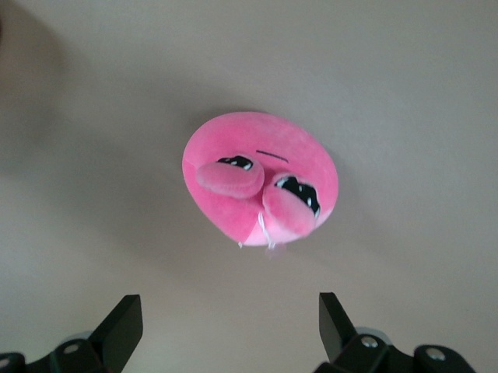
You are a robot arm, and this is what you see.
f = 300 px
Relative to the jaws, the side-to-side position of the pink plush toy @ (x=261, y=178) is 2.1 centimetres to the right.
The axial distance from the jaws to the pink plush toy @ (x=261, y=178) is 10.6 centimetres.
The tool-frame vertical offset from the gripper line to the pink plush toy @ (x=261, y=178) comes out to 5.6 centimetres up.
